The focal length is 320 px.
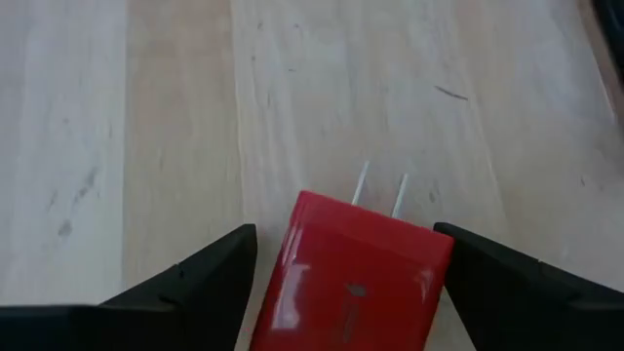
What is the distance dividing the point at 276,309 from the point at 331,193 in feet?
0.147

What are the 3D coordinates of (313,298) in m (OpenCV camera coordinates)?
(0.000, 0.031, 0.083)

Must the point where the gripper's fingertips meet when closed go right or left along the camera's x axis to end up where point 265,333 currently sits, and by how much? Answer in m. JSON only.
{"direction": "left", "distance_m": 0.023}

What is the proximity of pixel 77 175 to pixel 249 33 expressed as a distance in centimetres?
8.8

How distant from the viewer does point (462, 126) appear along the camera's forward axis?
0.113 metres

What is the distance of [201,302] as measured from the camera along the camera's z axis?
6.6 centimetres

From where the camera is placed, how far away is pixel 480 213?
0.107 meters

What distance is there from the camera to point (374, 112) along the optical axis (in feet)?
0.385

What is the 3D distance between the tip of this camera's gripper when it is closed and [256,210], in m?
0.032

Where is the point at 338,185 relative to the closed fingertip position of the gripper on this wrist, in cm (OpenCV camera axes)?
(-0.2, -1.7, 0.3)

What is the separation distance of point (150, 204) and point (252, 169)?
0.133 feet

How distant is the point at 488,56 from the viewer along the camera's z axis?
4.64 inches

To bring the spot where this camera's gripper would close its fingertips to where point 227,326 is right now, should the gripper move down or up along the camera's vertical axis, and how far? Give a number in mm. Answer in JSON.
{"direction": "down", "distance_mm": 19}

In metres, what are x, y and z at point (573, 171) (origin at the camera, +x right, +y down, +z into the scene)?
(0.089, -0.003, 0.107)

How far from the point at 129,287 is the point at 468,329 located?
0.112 metres

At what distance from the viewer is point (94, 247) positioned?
0.381 feet

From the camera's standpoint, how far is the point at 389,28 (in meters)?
0.124

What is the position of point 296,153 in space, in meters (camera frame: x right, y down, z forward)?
(-0.007, -0.009, 0.117)

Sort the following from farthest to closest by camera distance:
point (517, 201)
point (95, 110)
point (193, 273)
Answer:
point (95, 110)
point (517, 201)
point (193, 273)

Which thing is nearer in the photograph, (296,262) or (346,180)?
(296,262)

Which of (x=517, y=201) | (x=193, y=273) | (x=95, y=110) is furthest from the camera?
(x=95, y=110)

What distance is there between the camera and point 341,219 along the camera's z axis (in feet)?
0.279

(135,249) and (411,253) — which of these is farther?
(135,249)

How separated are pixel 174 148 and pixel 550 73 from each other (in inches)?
5.64

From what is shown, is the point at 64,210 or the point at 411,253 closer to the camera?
the point at 411,253

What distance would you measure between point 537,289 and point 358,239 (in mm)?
40

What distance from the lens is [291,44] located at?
0.414ft
